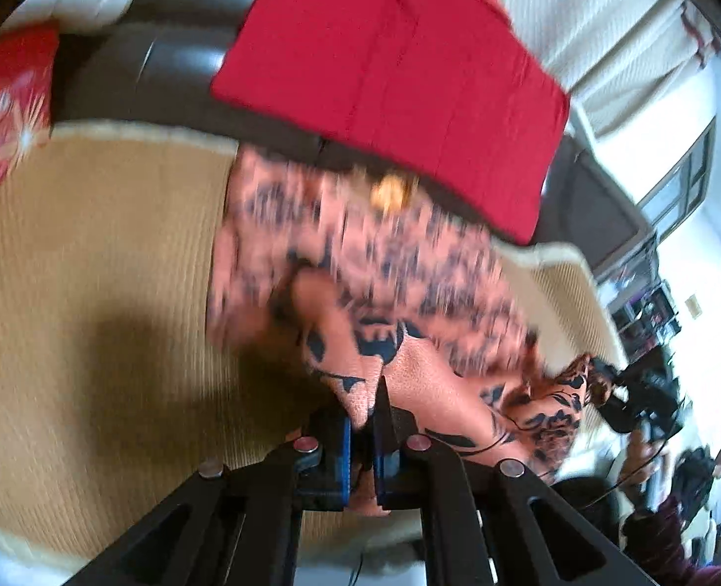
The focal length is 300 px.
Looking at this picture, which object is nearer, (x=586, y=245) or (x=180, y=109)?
(x=180, y=109)

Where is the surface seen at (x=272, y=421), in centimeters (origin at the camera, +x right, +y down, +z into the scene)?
(-6.6, 9.6, 20.5)

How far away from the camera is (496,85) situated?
56.3 centimetres

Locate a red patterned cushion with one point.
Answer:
(1, 114)

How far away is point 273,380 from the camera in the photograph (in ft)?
0.738

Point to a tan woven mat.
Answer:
[85, 262]

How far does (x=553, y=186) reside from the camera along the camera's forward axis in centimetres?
90.9

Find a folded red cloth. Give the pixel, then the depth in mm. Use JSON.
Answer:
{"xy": [391, 81], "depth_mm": 483}

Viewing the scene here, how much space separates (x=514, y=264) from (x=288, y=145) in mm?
606

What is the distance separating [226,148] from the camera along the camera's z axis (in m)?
0.398

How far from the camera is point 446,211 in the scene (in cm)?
68.6

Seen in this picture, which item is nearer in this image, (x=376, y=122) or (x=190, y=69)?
(x=190, y=69)

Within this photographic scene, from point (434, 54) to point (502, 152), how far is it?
309 mm

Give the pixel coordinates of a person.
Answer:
(692, 510)

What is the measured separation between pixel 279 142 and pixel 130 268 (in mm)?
355

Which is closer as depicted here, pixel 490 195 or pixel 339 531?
pixel 339 531

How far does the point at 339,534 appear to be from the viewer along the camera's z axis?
0.573ft

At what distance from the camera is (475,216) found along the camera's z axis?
2.392ft

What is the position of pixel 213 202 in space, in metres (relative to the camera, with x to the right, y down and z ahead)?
(-0.162, -0.102, 0.297)

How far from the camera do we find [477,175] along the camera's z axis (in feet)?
2.183

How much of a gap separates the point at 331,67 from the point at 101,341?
1.735 feet
